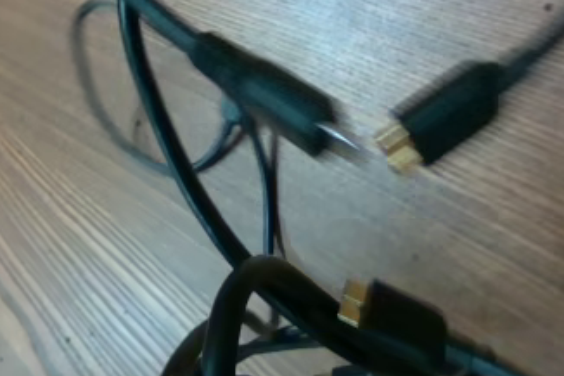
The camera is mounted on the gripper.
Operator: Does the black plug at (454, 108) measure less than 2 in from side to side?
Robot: Yes
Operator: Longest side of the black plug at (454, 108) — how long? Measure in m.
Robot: 0.06 m
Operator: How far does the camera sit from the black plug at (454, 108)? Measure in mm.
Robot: 245 mm
